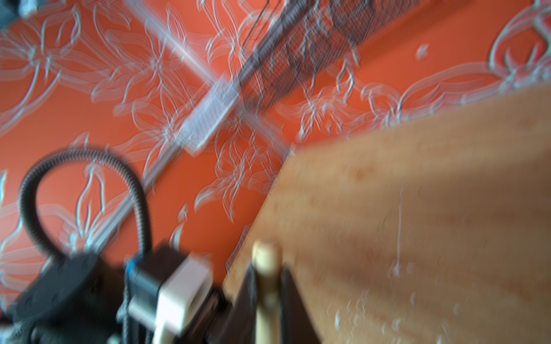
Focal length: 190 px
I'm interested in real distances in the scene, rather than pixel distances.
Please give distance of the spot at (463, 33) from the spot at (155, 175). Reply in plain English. It comes to 87.1 cm.
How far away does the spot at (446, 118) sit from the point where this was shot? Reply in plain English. Looks like 43.3 cm.
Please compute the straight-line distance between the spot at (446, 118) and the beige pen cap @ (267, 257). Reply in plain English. Roughly 54.8 cm.
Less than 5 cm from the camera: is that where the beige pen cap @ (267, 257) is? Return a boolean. false
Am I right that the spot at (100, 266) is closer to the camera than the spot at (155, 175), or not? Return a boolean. true
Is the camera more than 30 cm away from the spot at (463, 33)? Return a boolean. true
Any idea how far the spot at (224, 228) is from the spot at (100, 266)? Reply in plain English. roughly 64.5 cm
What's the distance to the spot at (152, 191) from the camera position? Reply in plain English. Around 67.8 cm.
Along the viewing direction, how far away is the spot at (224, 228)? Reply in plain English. The spot at (224, 228) sits about 79.3 cm away.
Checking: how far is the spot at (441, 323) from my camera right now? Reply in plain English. That's 26.1 cm.
